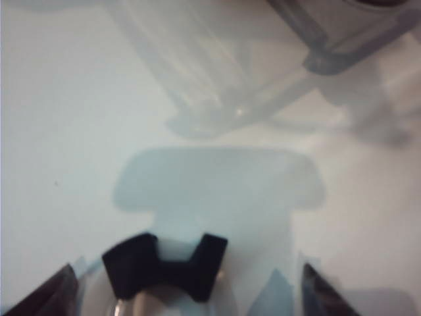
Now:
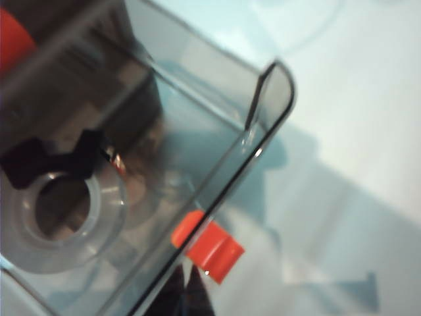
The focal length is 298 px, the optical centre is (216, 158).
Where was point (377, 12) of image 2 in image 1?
out of view
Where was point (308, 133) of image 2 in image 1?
out of view
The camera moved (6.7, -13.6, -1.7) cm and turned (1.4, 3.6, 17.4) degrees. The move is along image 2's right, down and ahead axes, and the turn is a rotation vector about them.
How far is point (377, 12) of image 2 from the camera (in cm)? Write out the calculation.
In image 1: out of view, so can't triangulate
Depth ≈ 25.4 cm
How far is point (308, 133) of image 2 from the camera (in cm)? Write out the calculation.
In image 1: out of view, so can't triangulate
Depth ≈ 20.9 cm
